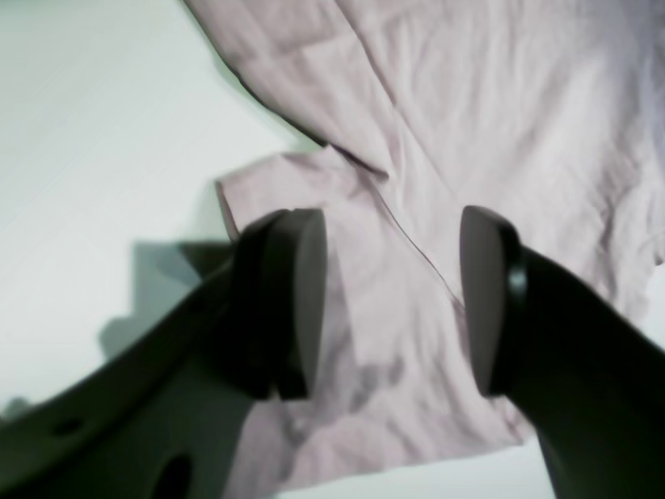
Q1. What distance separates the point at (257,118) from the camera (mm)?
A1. 220 millimeters

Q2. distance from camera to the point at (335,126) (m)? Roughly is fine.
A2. 0.23 meters

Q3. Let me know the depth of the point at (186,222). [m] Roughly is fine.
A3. 0.21 meters

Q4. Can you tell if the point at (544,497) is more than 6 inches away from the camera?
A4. Yep

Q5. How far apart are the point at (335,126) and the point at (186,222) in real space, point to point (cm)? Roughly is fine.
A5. 9 centimeters

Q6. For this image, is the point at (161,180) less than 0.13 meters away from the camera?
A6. Nope

